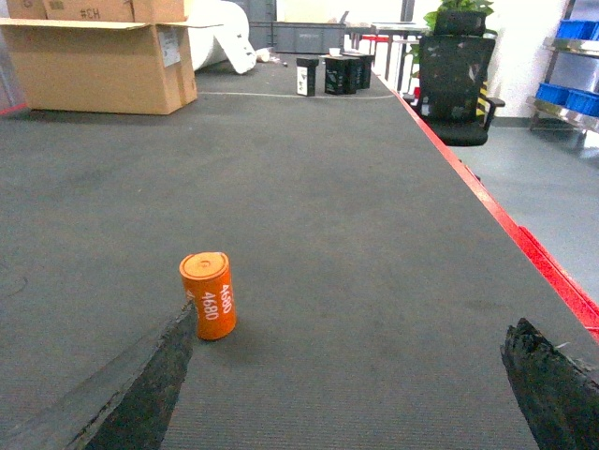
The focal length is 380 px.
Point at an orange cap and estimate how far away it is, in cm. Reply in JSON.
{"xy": [208, 296], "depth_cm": 34.2}
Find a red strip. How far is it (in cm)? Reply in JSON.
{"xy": [552, 276], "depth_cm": 48.5}
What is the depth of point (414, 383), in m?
0.337
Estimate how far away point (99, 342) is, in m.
0.370
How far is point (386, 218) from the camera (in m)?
0.609
